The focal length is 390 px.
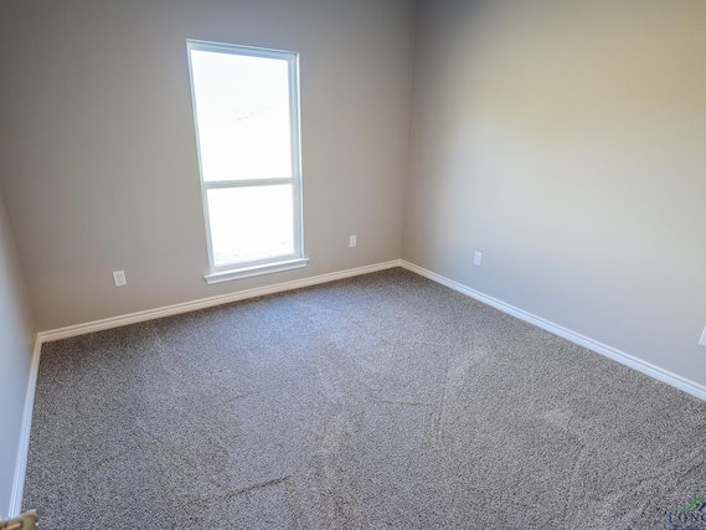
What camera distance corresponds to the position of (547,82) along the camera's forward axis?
2.61 m

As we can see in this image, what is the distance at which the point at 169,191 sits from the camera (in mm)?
2840

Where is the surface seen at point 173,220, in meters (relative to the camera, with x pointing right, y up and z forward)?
(-1.34, 0.33, 2.91)

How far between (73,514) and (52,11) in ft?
8.53

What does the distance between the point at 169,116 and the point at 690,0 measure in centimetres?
307

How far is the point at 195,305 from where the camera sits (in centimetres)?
319

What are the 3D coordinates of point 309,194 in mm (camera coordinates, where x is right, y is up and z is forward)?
(-381, 622, 3421)

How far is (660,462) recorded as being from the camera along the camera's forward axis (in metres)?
1.74

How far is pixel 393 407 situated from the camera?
2.07m

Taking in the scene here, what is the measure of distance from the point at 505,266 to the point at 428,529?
7.17ft

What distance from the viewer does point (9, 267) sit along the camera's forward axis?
2.23m

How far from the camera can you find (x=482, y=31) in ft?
9.61

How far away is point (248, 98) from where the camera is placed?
9.86ft

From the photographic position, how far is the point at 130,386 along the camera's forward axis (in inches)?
87.8

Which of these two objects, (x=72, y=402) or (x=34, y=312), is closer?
(x=72, y=402)

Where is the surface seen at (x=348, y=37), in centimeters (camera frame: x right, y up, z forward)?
(-4, 186, 319)

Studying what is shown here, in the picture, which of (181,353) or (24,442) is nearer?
(24,442)

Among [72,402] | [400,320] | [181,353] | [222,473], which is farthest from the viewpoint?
[400,320]

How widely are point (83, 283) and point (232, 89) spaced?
1.75 metres

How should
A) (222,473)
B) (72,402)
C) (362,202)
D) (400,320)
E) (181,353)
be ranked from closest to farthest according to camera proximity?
(222,473), (72,402), (181,353), (400,320), (362,202)

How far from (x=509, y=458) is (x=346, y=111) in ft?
9.31

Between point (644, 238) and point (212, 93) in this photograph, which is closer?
point (644, 238)

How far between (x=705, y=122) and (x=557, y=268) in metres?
1.16
